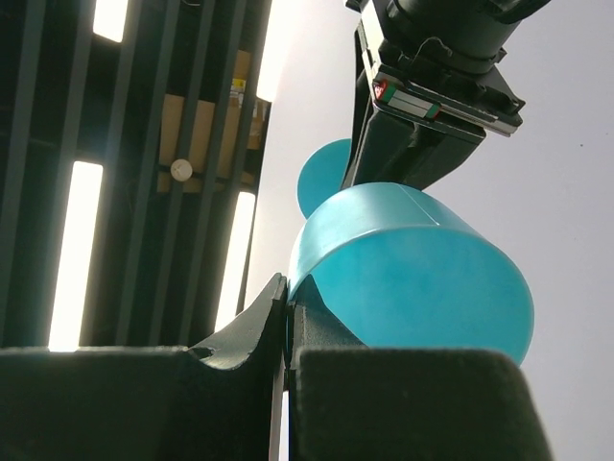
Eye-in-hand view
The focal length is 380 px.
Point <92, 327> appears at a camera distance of 1.71 metres.
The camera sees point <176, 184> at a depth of 1.86 metres.
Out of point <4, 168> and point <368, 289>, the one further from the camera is point <4, 168>.
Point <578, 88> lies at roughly 0.53 metres from the camera.
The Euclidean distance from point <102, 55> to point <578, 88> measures 1.68 metres.
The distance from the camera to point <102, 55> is 1.53 metres.
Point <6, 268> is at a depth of 1.43 metres.
